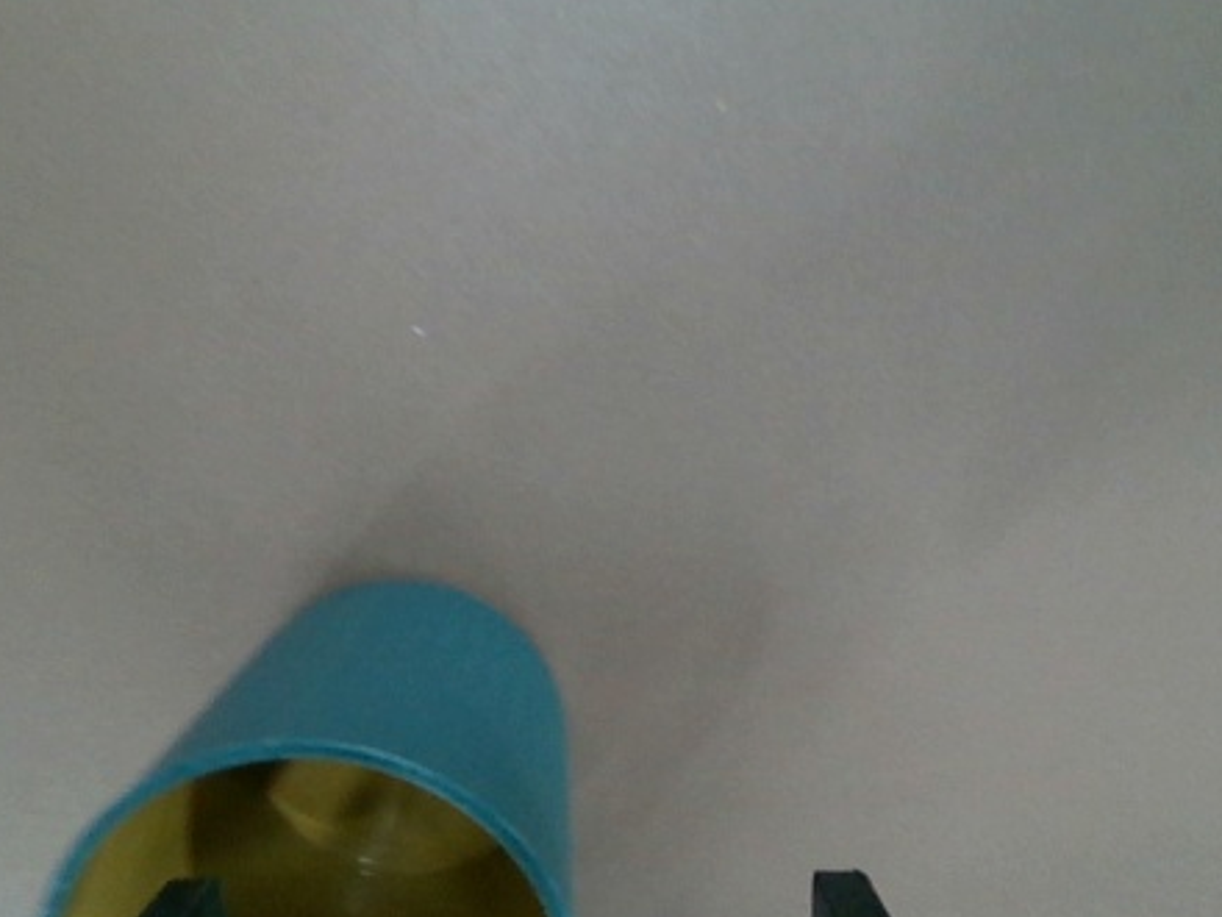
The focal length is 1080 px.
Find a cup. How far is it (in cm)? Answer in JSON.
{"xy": [370, 793], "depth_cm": 25.0}
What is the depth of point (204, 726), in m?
0.178
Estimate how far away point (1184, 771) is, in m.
0.258
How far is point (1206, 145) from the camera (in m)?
0.229
